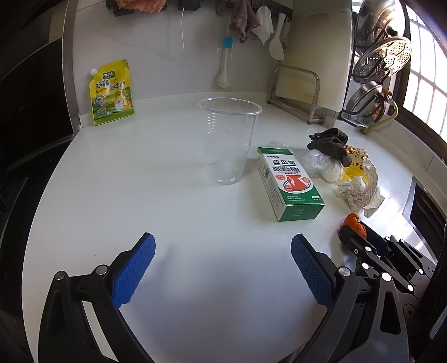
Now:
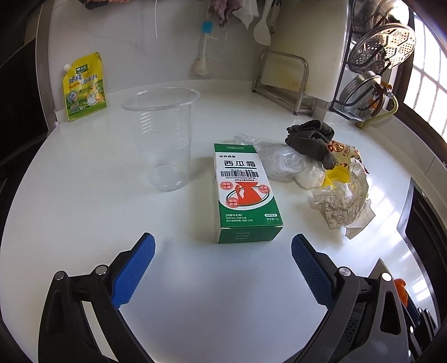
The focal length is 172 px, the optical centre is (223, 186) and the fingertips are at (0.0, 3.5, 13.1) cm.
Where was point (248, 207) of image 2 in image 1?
[299, 192]
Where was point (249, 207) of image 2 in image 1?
[300, 192]
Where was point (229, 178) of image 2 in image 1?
[280, 172]
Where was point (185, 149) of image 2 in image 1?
[245, 150]
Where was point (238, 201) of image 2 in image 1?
[292, 187]
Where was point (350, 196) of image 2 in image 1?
[364, 186]
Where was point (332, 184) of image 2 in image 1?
[349, 178]
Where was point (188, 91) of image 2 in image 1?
[246, 103]
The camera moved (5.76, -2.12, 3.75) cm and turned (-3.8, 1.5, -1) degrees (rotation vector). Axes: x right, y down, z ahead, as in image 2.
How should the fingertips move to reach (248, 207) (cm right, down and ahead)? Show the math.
Match in image 1: (299, 192)
Lens distortion: too large to triangulate
Depth ≈ 13.7 cm
Right of the camera = (x − centre x) × depth / focal length = (248 − 223) × 13.7 / 172 = 2.0 cm
Down from the camera = (y − centre y) × depth / focal length = (207 − 186) × 13.7 / 172 = 1.7 cm
Offset = (right, down, depth) − fingertips = (2.0, 1.7, 13.7) − (0.0, 3.5, 13.1) = (2.0, -1.8, 0.6) cm
Between the fingers? maybe
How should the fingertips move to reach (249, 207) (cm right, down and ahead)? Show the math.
Match in image 1: (300, 192)
Lens distortion: too large to triangulate
Depth ≈ 13.7 cm
Right of the camera = (x − centre x) × depth / focal length = (249 − 223) × 13.7 / 172 = 2.1 cm
Down from the camera = (y − centre y) × depth / focal length = (207 − 186) × 13.7 / 172 = 1.7 cm
Offset = (right, down, depth) − fingertips = (2.1, 1.7, 13.7) − (0.0, 3.5, 13.1) = (2.1, -1.8, 0.6) cm
Between the fingers? maybe
